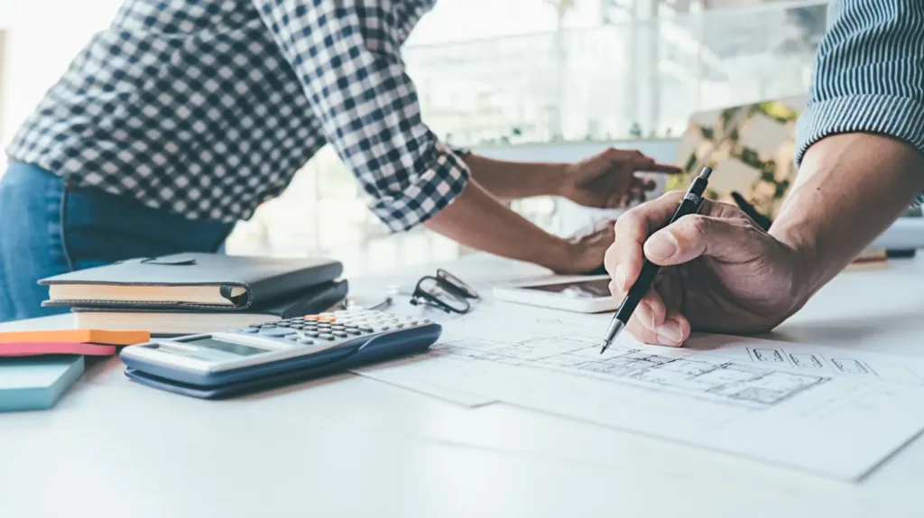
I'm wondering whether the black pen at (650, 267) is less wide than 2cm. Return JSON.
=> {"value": true}
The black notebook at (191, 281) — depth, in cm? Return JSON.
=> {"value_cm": 66.2}
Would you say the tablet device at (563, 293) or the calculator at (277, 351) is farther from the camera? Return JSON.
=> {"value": "tablet device"}
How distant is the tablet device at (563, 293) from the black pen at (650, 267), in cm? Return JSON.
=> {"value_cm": 19.7}
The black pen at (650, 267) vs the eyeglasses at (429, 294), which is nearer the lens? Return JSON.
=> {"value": "black pen"}
